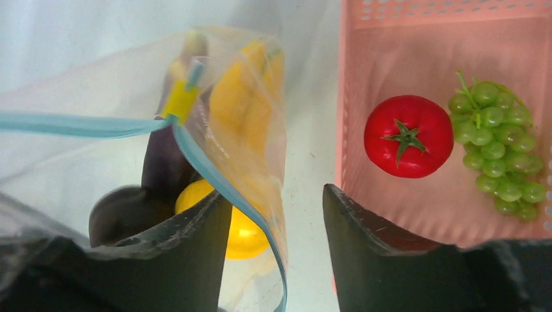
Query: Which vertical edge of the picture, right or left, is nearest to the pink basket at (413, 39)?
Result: Right
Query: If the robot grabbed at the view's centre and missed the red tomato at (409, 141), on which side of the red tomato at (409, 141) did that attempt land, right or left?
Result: Left
